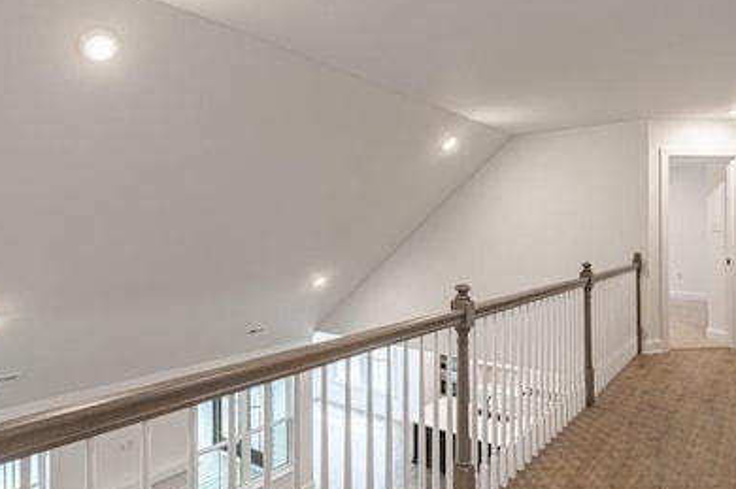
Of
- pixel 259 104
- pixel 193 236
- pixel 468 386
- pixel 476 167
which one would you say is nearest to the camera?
pixel 468 386

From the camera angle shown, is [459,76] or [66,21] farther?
[459,76]

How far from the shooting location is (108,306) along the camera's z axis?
14.4 feet

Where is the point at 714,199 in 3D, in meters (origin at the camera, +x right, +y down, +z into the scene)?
(3.96, -0.53, 6.54)

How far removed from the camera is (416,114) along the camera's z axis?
15.4 feet

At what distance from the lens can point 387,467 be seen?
75.5 inches

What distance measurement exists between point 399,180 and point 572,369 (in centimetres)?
270

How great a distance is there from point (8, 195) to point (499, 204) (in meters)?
5.02

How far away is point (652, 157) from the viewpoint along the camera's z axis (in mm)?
5471

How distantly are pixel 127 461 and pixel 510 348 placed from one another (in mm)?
4678

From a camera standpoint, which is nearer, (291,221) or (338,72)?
(338,72)

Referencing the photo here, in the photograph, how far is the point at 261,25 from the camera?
2.84 metres

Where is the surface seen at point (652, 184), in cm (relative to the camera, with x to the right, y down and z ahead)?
(274, -59, 548)

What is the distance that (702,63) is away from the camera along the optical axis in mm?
3746

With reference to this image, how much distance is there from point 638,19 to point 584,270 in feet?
5.28

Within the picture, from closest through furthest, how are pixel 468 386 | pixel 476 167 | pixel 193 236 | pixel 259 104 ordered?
1. pixel 468 386
2. pixel 259 104
3. pixel 193 236
4. pixel 476 167

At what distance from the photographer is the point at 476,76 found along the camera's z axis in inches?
153

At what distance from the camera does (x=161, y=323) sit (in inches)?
202

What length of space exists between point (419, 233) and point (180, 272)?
3420 millimetres

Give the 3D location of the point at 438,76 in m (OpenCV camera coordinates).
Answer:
(0.49, -1.18, 3.87)

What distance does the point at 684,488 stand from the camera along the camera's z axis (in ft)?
8.97

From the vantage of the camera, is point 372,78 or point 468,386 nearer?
point 468,386

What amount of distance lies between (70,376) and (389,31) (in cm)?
416
